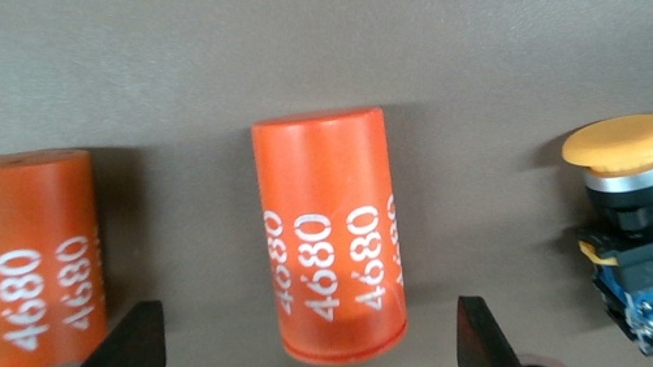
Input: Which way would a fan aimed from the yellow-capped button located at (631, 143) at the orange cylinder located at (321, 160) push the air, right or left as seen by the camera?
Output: Left.
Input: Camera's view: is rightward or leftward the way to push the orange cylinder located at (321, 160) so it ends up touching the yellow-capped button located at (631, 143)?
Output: Rightward.
